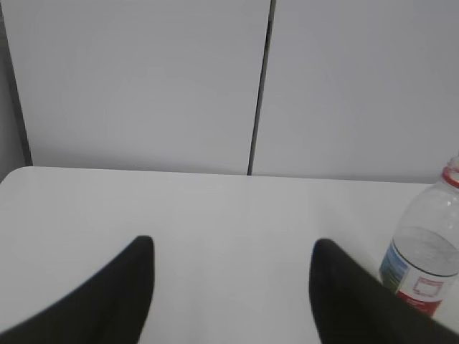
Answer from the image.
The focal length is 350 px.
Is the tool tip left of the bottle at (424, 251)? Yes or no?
Yes.

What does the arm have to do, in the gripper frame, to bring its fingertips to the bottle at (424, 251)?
16.9 cm to the right, 11.5 cm down and 16.4 cm forward.

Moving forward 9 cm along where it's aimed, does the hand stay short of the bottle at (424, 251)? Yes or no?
Yes.

